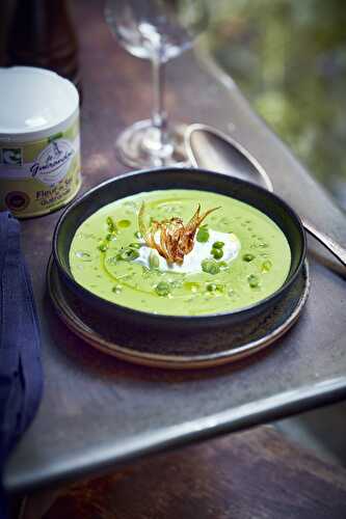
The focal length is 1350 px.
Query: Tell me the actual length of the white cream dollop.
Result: 3.0 in
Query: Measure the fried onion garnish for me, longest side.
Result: 2.3 in
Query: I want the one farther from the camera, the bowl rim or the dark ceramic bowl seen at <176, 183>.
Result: the dark ceramic bowl
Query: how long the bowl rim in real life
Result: 6.6 in
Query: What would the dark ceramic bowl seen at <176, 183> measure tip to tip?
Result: 7.4 in
